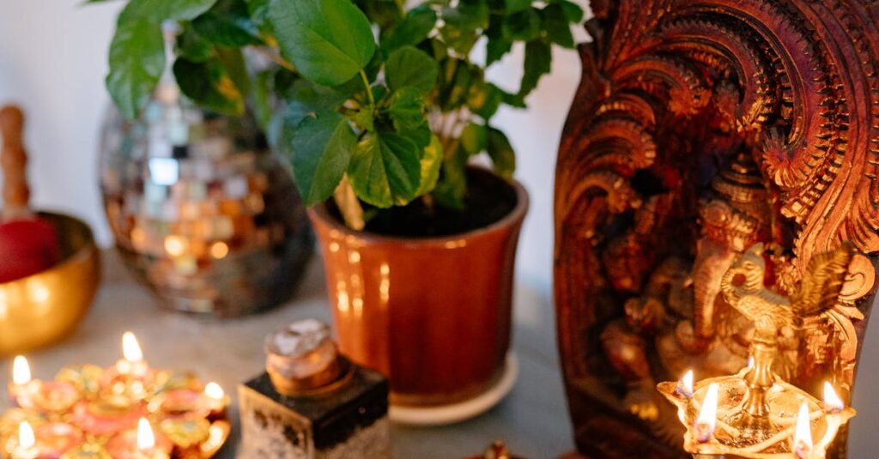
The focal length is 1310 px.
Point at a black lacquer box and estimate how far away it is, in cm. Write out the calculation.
Pixel: (316, 414)
Endpoints: (242, 416), (386, 413)
Span in pixels = √((386 − 242)² + (416 − 413)²) = 144 px
Physical span ≈ 8.0 cm
Depth = focal length × physical span ÷ span in pixels = 1310 × 8.0 ÷ 144 = 72.8 cm
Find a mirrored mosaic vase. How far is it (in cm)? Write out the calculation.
Pixel: (203, 208)
Endpoints: (113, 109), (281, 303)
Span in pixels = √((281 − 113)² + (303 − 109)²) = 257 px
Physical span ≈ 17.8 cm
Depth = focal length × physical span ÷ span in pixels = 1310 × 17.8 ÷ 257 = 90.7 cm
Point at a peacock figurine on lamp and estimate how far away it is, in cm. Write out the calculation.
Pixel: (756, 387)
Endpoints: (736, 455), (815, 255)
Span in pixels = √((815 − 736)² + (455 − 255)²) = 215 px
Physical span ≈ 10.3 cm
Depth = focal length × physical span ÷ span in pixels = 1310 × 10.3 ÷ 215 = 62.8 cm
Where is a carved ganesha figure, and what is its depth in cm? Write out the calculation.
Pixel: (704, 306)
Endpoints: (604, 329), (857, 287)
Span in pixels = √((857 − 604)² + (329 − 287)²) = 256 px
Physical span ≈ 13.1 cm
Depth = focal length × physical span ÷ span in pixels = 1310 × 13.1 ÷ 256 = 67.0 cm
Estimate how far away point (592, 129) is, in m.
0.689
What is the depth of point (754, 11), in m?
0.606
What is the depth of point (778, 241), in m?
0.643
